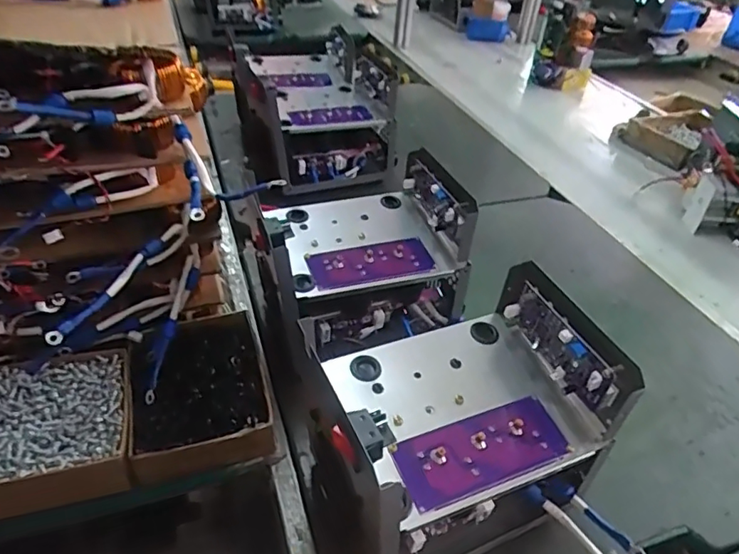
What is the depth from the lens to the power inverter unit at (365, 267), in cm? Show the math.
Edge pixels: (271, 276), (477, 209)
Real span across the view ≈ 25.2 cm
Apparent span = √((477 - 271)² + (276 - 209)²) = 217 px
Focal length ≈ 530 px
Depth = focal length · real span / apparent span = 530 · 25.2 / 217 = 61.5 cm
